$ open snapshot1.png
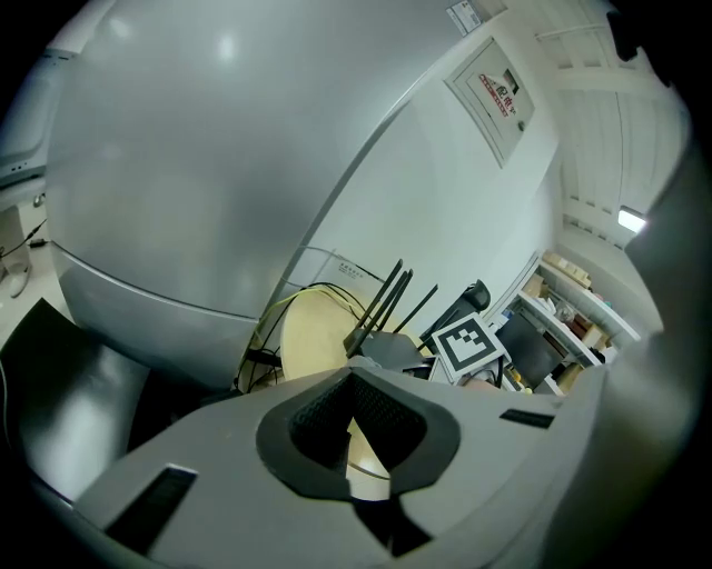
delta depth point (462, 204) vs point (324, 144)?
44.7 centimetres

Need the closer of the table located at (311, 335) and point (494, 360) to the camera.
point (494, 360)

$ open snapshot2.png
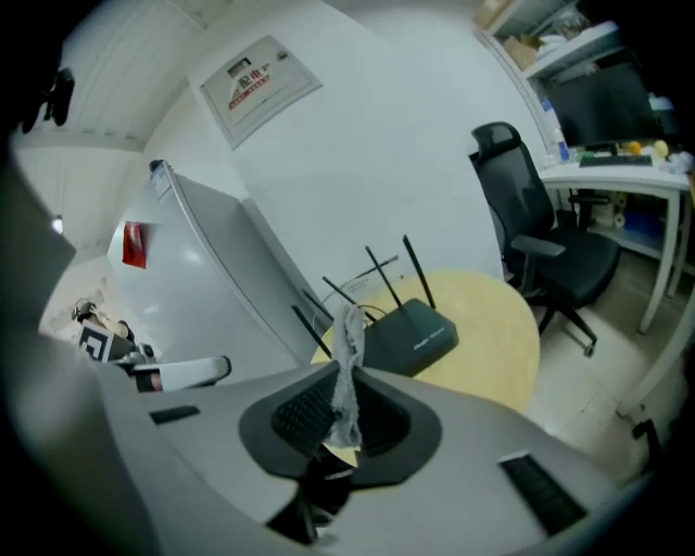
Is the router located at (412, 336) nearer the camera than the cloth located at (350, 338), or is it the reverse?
the cloth

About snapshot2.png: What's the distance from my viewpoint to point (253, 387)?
6.2 centimetres

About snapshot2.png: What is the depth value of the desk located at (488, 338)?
24.7 centimetres

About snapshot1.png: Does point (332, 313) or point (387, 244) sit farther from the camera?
point (387, 244)

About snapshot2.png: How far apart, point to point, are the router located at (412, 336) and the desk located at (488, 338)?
15.3 centimetres

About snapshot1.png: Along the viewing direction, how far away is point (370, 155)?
46.5 centimetres

